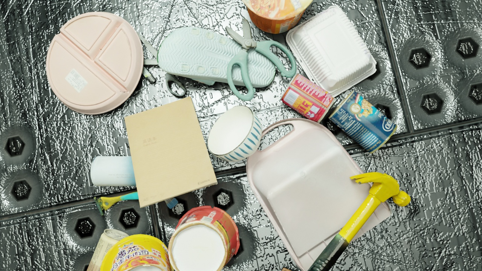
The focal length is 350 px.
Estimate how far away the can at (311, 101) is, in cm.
70.3
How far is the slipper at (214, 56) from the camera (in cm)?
72.1
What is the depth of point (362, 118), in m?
0.65
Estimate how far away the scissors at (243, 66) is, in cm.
69.8
